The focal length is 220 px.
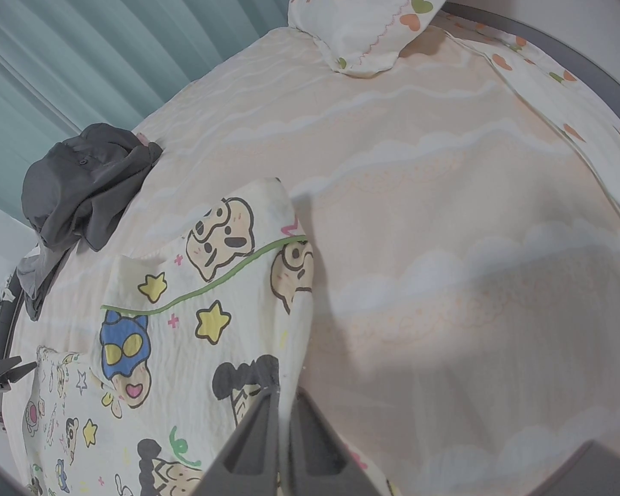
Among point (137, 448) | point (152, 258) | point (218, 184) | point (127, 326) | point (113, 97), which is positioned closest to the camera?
point (137, 448)

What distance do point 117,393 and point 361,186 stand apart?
185mm

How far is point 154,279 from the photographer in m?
0.125

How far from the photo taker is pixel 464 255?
0.278ft

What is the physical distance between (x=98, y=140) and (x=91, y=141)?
0.013 metres

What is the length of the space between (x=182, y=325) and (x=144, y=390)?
0.043 metres

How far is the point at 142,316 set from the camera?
10.8 centimetres

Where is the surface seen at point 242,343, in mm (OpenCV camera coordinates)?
(-28, 40, 86)

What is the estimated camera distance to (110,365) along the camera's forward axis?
0.271 ft

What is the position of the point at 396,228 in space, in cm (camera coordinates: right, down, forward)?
(4.0, -0.9, 10.3)

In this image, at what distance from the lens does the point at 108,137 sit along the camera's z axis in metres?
0.256

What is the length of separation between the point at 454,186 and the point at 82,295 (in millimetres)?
381

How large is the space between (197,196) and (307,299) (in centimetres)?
13.5

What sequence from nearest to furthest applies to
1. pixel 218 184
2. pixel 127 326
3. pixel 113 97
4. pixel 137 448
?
pixel 137 448, pixel 127 326, pixel 218 184, pixel 113 97

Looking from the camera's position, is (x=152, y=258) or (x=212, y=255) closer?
(x=212, y=255)

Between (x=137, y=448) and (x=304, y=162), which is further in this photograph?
(x=304, y=162)

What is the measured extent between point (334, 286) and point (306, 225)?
3.9 cm

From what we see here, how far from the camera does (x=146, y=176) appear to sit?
0.270 m

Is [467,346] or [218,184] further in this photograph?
[218,184]

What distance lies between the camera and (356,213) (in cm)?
11.5

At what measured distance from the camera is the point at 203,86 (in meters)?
0.518

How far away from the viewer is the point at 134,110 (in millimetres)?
920

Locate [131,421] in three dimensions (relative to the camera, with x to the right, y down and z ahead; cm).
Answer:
(-9.7, 9.5, 7.5)
